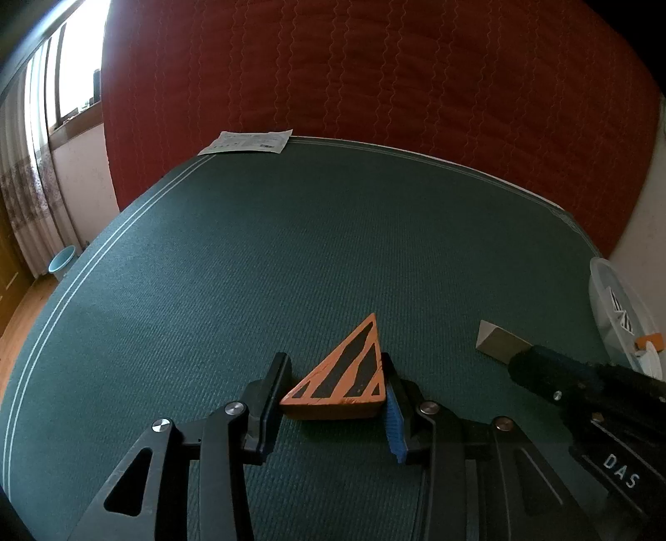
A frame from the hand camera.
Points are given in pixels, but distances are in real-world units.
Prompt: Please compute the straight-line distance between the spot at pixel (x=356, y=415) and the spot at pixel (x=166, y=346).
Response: It's about 10.9 centimetres.

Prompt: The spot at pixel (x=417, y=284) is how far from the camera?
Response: 17.4 centimetres.

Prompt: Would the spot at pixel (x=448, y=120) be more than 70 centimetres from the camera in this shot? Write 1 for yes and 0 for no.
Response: 0

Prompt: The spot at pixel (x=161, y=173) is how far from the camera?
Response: The spot at pixel (x=161, y=173) sits about 45.7 centimetres away.

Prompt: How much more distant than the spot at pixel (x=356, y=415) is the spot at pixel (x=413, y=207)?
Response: Looks like 15.6 centimetres.

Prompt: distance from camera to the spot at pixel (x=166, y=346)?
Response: I'd say 12.0 centimetres.

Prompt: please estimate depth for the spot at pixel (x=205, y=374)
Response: It's about 11.4 centimetres away.

